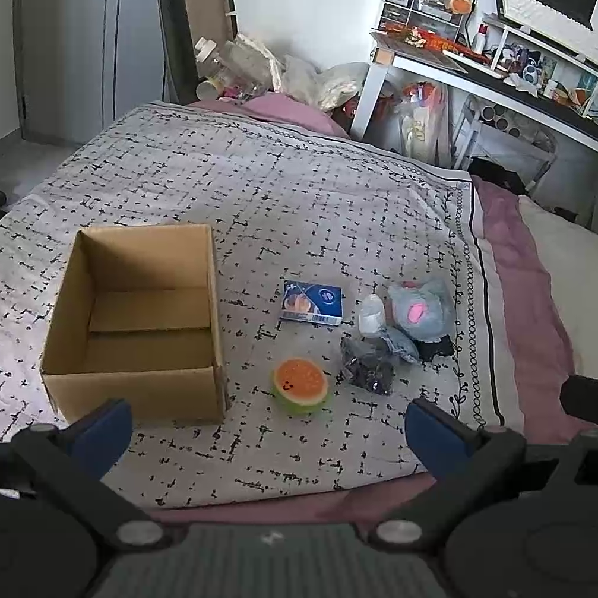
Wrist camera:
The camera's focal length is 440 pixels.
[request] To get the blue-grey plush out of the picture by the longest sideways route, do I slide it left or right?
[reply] Left.
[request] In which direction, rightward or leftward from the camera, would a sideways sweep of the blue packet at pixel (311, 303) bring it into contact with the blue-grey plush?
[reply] Rightward.
